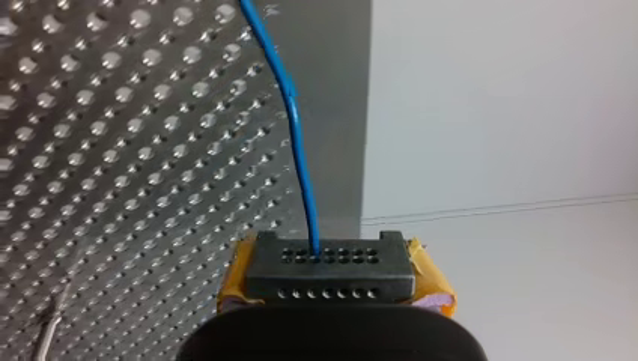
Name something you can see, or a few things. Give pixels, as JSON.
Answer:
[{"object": "blue cable", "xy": [301, 151]}]

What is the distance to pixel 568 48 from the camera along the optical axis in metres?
0.27

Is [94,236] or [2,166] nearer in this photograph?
[2,166]

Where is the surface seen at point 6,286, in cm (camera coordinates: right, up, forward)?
(-23.2, -6.9, 33.4)

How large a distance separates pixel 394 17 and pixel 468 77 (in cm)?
6.4

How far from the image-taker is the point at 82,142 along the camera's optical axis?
0.849 feet

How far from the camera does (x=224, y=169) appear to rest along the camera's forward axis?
283 millimetres

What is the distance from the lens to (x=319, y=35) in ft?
0.76

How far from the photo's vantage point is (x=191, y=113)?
254 mm

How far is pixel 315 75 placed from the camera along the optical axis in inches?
9.69

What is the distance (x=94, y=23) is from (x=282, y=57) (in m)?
0.09

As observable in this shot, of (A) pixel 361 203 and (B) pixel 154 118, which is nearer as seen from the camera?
(B) pixel 154 118

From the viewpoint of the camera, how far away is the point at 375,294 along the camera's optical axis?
11.0 centimetres

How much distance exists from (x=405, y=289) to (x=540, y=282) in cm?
41.8

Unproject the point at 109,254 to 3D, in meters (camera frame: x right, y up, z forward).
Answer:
(-0.151, -0.044, 0.324)

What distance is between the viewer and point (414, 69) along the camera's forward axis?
0.27 meters

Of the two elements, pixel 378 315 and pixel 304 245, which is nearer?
pixel 378 315

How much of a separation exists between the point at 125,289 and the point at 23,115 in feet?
0.53
